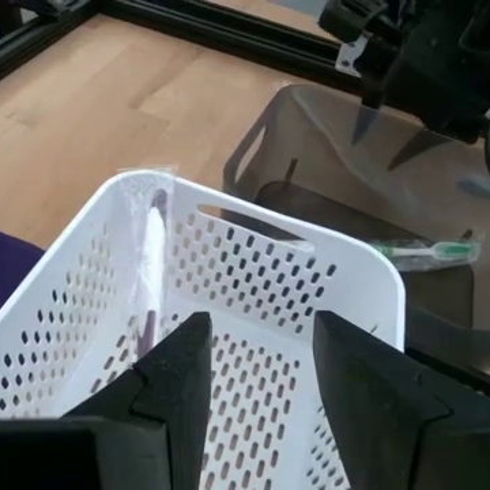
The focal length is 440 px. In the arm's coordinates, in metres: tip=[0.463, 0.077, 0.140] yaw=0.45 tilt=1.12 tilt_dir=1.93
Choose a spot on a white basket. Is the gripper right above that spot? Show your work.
White basket: pixel (46, 354)
Spot straight below the gripper: (190, 486)
Gap right in the picture: about -0.073 m
Gap up in the picture: about 0.041 m
Picture right, in the arm's axes = (cos(yaw), sin(yaw)) = (cos(0.45), sin(0.45)) = (0.900, 0.435)
Picture up, in the arm's axes = (-sin(yaw), cos(yaw)) = (-0.435, 0.900)
Move = gap right * picture right + gap up * picture up = -0.073 * (0.900, 0.435) + 0.041 * (-0.435, 0.900) = (-0.084, 0.005) m
Target = tip + move = (0.463, 0.077) + (-0.084, 0.005) = (0.379, 0.082) m
Distance to move = sqrt((-0.084)^2 + 0.005^2) = 0.084 m
Lined up (within 0.02 m)? 0.084 >= 0.02, so no
